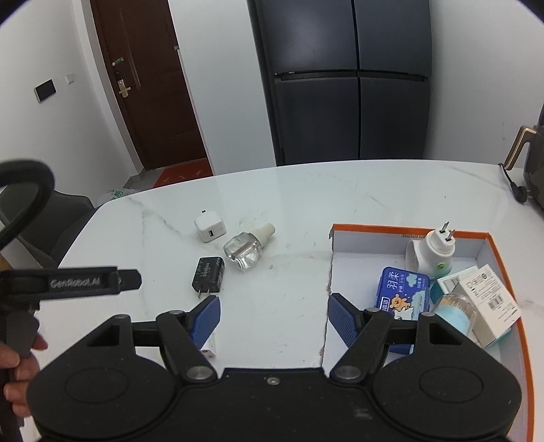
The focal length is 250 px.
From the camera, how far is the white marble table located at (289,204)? about 0.427 m
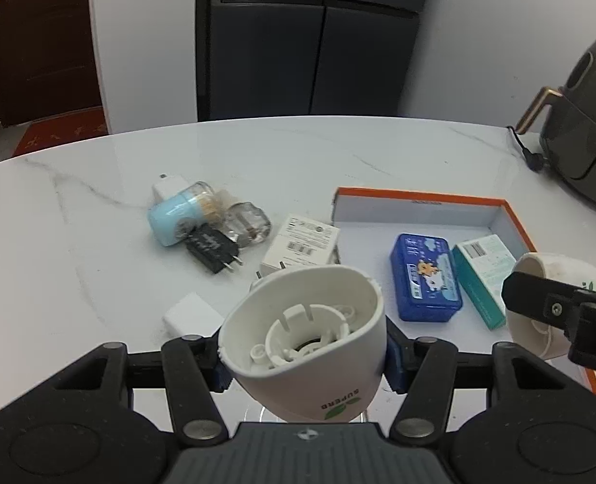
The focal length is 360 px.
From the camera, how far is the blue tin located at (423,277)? about 0.327 m
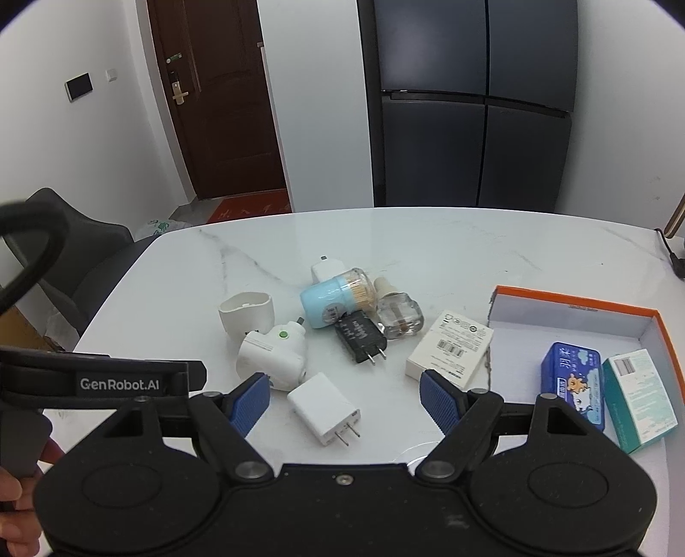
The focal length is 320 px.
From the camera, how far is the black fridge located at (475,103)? about 0.957 m
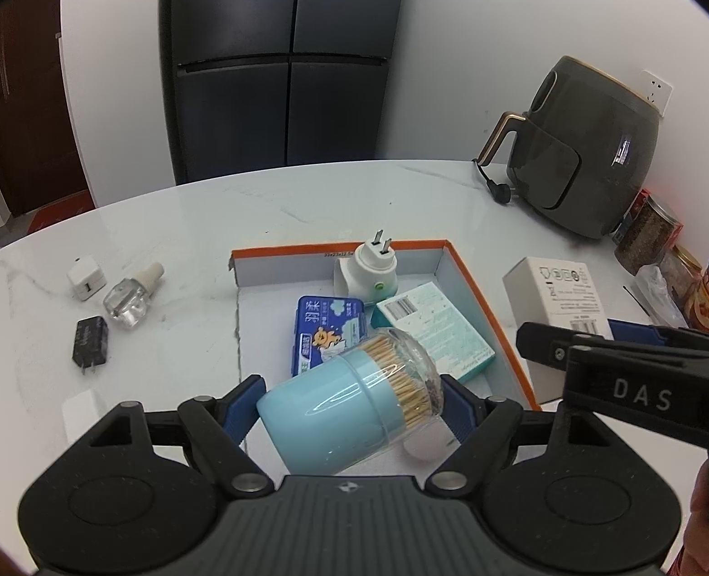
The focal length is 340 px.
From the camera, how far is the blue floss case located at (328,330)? about 0.273 m
